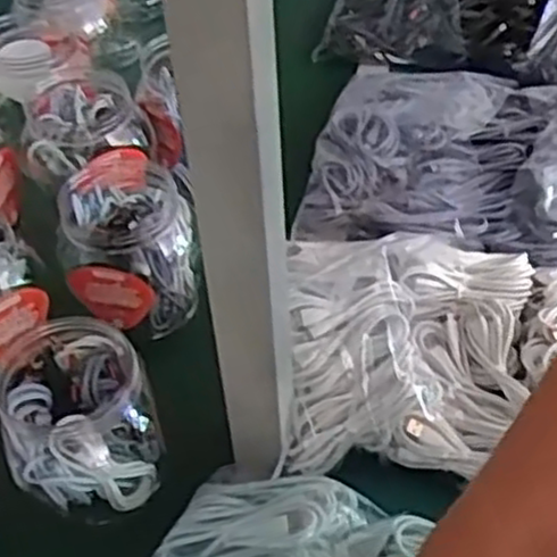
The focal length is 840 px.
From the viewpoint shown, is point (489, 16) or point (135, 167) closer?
point (135, 167)

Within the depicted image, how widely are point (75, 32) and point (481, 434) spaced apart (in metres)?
0.612

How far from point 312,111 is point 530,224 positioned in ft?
1.030

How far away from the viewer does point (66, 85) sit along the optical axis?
82.3cm

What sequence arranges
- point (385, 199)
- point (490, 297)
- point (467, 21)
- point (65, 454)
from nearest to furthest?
point (65, 454) < point (490, 297) < point (385, 199) < point (467, 21)

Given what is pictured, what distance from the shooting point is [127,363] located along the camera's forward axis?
581mm

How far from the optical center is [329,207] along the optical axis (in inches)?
32.96

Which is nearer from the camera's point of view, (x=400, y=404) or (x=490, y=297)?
(x=400, y=404)

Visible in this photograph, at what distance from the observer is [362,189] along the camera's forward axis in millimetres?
833

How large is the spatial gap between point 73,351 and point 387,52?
60.7cm

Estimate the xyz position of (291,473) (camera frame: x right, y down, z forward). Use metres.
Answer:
(0.010, 0.146, 0.623)

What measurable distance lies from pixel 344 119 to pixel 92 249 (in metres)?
0.335

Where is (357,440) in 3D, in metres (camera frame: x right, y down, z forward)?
(0.060, 0.124, 0.635)

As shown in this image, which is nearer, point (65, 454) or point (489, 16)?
point (65, 454)

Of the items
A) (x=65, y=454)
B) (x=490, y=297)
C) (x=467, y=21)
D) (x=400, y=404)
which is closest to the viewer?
(x=65, y=454)

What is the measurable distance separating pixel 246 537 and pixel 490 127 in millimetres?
511

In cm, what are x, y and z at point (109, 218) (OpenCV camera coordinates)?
(-13.4, -4.7, 68.6)

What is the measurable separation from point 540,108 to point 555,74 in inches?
4.17

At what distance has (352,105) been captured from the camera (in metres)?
0.890

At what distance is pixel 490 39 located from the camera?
1009 millimetres

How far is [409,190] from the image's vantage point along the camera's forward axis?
82.4 cm

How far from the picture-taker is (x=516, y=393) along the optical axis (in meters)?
0.650

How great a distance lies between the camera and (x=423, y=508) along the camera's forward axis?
24.91 inches
